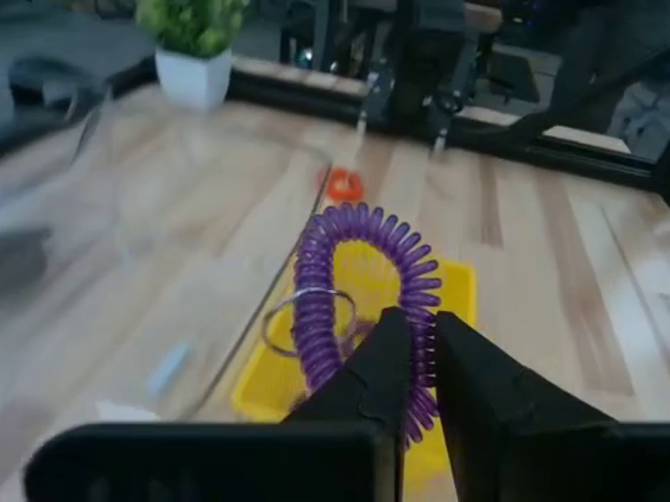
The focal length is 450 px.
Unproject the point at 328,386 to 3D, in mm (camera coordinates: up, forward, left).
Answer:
(-20, 68, 1)

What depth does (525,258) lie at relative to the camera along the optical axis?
42.1 cm

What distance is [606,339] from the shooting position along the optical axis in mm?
344

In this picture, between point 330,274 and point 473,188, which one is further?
point 473,188

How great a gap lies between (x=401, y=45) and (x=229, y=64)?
8.82 inches

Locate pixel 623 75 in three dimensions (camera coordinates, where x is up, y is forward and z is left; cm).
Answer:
(20.9, 50.2, -34.2)

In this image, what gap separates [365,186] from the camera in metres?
0.496

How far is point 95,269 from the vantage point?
0.357m

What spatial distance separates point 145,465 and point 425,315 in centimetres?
7.7

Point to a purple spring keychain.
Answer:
[356,301]

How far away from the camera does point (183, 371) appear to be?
0.958 ft

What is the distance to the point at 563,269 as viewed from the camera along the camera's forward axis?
41.3cm

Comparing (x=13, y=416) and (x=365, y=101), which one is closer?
(x=13, y=416)

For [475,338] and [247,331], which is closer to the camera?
[475,338]

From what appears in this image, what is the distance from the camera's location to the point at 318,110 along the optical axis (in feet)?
2.063

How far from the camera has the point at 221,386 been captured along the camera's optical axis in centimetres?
28.5

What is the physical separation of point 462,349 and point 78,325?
302 millimetres

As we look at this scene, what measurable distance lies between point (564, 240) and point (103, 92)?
57.1cm
